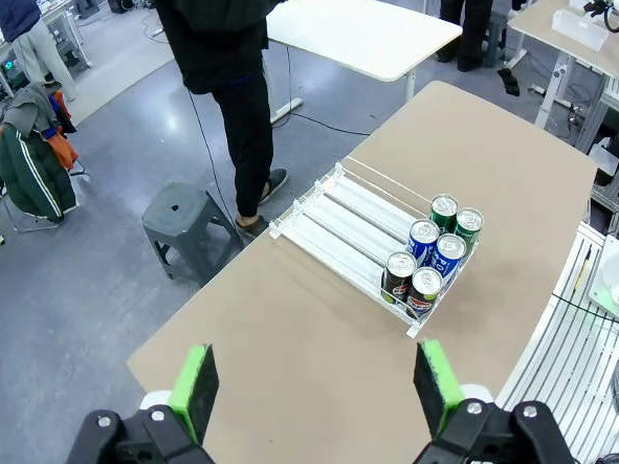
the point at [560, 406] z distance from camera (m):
0.65
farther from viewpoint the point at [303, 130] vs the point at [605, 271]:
point at [303, 130]
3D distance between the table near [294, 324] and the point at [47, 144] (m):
1.92
